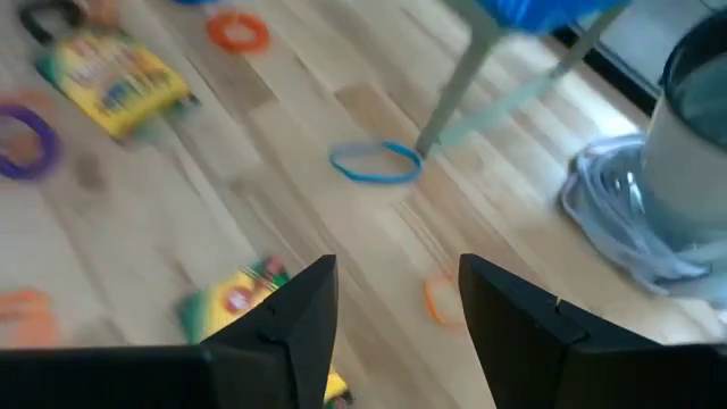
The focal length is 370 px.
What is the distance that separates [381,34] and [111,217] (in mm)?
299

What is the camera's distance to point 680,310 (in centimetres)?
30.5

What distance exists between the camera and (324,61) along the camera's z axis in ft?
1.161

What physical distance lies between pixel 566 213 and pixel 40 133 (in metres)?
0.426

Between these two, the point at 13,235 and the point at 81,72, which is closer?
the point at 13,235

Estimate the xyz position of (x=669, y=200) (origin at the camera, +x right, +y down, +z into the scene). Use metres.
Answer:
(0.209, -0.002, 0.252)

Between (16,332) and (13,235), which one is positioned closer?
(16,332)

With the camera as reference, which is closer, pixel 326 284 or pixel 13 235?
pixel 326 284

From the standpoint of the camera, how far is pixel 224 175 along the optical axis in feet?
0.939

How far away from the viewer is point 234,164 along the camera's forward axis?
0.956 ft

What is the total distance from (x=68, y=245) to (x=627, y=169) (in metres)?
0.435

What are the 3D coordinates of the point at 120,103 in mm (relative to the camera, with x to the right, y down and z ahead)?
(-198, -78, 286)

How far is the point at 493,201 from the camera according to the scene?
1.047 ft

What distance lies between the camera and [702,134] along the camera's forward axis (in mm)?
188

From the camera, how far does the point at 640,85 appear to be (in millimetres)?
391

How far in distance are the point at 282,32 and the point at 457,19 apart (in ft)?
0.649

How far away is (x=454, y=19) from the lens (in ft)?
1.357
